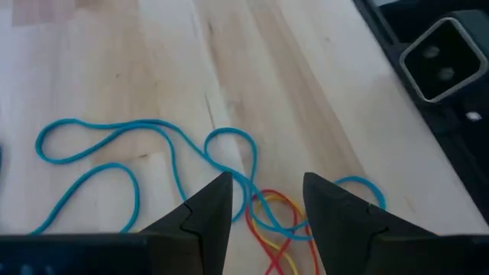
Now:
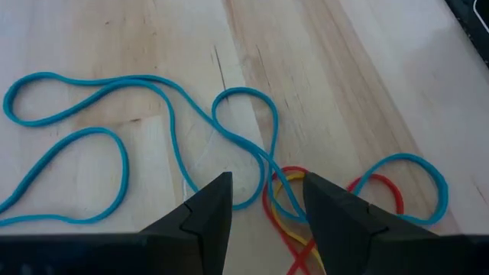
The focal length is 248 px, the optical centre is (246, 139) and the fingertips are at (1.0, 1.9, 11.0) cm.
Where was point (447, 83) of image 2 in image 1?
[386, 119]
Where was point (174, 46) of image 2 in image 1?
[172, 95]
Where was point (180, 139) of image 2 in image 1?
[180, 170]
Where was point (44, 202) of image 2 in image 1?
[72, 225]
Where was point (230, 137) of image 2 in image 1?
[219, 167]
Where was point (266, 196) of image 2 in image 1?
[248, 213]
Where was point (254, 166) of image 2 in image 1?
[238, 191]
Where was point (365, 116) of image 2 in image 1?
[324, 148]
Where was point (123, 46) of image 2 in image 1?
[131, 95]
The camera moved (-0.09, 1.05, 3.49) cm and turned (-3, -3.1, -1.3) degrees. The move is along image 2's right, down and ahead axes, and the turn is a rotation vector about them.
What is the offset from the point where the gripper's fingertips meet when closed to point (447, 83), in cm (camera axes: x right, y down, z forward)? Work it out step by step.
Same point in image 1: (386, 119)
Lens distortion: small
Corrected for the turn = (386, 119) rotated by (3, 3.1, 1.3) degrees = (406, 108)
Parallax in x = 406 - 447 = -41 px
Pixels from centre = 406 - 246 = 160 px
Depth = (focal length * move right - pixels from centre * move ahead) / parallax = (248 * (-0.09) - 160 * 3.49) / (-41) = (-22.32 - 558.4) / (-41) = -580.72 / (-41) = 14.2 cm
Right of the camera ≈ 11.7 cm
Down from the camera ≈ -3.2 cm
Offset = (right, down, depth) - fingertips = (11.7, -3.2, 14.2) - (1.0, 1.9, 11.0) = (10.7, -5.1, 3.2) cm
Between the fingers? no
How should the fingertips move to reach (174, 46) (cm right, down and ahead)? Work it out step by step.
Same point in image 1: (172, 95)
Lens distortion: small
Corrected for the turn = (172, 95) rotated by (3, 3.1, 1.3) degrees = (187, 81)
Parallax in y = 81 - 46 = 35 px
Pixels from centre = 81 - 139 = -58 px
Depth = (focal length * move down - pixels from centre * move ahead) / parallax = (248 * 1.05 - (-58) * 3.49) / 35 = (260.4 - (-202.42)) / 35 = 462.82 / 35 = 13.2 cm
Right of the camera = (x - centre x) * depth / focal length = (174 - 246) * 13.2 / 248 = -3.8 cm
Down from the camera = (y - centre y) * depth / focal length = (46 - 139) * 13.2 / 248 = -4.9 cm
Offset = (right, down, depth) - fingertips = (-3.8, -4.9, 13.2) - (1.0, 1.9, 11.0) = (-4.8, -6.8, 2.2) cm
Between the fingers? no
